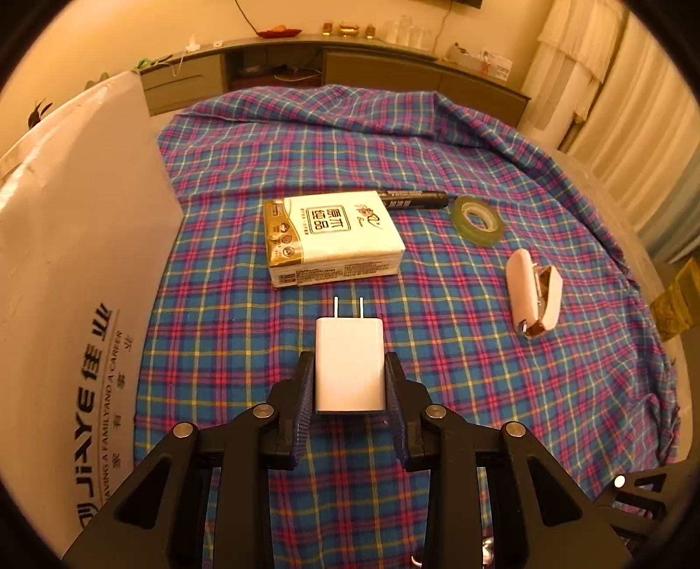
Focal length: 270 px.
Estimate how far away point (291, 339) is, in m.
0.136
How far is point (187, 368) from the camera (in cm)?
12.1
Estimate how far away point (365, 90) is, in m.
0.315
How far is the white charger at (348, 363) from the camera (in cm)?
11.9
